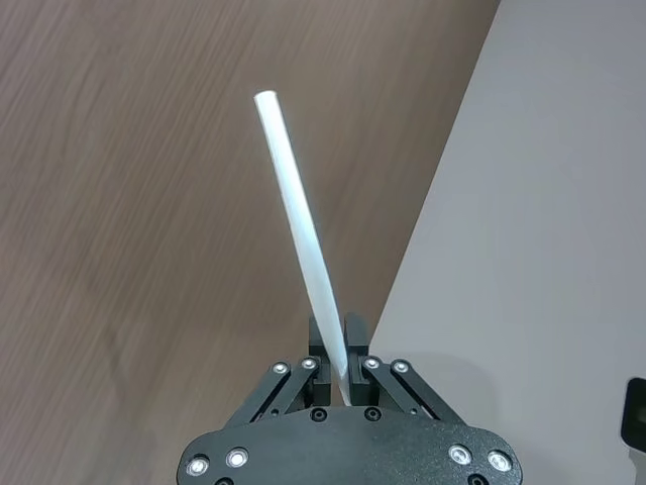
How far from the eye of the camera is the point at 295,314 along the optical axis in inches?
21.87

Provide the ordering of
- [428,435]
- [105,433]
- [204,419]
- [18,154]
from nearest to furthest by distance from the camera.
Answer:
[428,435], [18,154], [105,433], [204,419]

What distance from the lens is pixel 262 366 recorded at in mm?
526

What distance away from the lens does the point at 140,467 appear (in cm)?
39.8

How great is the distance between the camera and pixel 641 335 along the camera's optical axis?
45.3 cm

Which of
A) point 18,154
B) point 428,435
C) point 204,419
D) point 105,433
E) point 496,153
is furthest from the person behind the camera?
point 496,153

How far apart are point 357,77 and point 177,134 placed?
0.270 meters

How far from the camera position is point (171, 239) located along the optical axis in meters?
0.352

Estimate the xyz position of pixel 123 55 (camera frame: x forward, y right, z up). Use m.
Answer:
(0.276, -0.139, 0.133)

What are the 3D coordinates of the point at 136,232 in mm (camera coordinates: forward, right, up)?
(322, -151, 9)

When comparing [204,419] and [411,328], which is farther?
[411,328]

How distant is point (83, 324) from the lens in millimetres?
306

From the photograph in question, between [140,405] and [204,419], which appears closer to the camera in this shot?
[140,405]

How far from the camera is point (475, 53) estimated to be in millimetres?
783

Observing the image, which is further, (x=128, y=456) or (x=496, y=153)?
(x=496, y=153)

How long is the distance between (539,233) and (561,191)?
0.218 feet

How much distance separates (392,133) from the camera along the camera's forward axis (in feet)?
2.030

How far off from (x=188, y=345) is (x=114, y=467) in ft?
0.416

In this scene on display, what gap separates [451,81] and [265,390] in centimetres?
73.9

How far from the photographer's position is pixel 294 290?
21.07 inches

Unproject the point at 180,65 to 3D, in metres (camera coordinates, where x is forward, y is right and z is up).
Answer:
(0.312, -0.112, 0.142)

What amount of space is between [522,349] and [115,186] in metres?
0.538

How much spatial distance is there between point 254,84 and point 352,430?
1.108 feet
